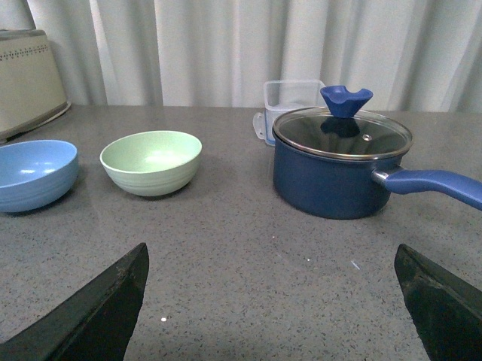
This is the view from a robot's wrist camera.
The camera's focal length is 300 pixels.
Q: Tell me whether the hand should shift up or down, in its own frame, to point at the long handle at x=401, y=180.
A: Down.
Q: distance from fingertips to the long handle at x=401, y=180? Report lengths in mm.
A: ~247 millimetres.
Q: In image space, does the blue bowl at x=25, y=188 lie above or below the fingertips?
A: Above.
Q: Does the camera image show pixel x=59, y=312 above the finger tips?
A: No.
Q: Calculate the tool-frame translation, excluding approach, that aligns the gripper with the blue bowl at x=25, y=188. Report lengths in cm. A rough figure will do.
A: Left by 25 centimetres and down by 10 centimetres.
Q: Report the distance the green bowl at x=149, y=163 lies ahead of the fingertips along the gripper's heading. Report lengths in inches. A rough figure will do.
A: ~13 inches.
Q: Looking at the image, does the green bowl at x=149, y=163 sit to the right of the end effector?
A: No.
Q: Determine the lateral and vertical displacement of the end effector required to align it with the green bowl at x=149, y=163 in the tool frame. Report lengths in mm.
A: Left by 152 millimetres and down by 136 millimetres.
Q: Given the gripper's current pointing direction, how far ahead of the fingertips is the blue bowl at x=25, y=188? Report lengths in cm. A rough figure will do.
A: ~21 centimetres.
